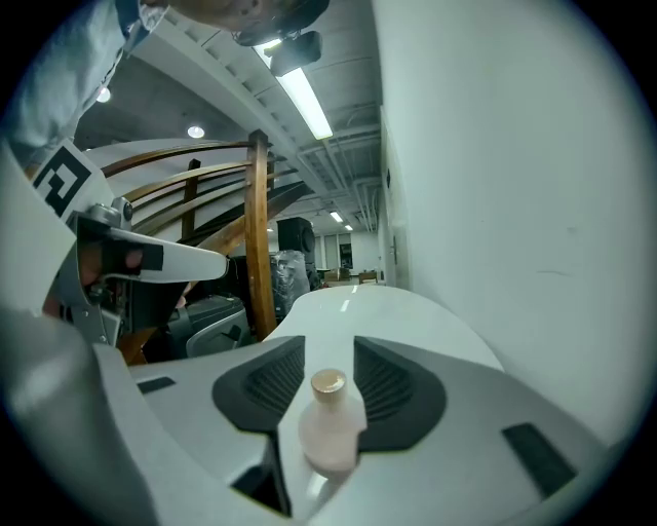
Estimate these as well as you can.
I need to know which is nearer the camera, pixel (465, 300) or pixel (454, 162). pixel (454, 162)
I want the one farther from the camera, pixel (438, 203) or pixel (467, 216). pixel (438, 203)
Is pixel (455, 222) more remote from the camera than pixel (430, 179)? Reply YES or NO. NO.
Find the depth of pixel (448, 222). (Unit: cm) 40.4
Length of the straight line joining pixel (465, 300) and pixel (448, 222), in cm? 23.8
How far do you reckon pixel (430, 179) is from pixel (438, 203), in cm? 10.1
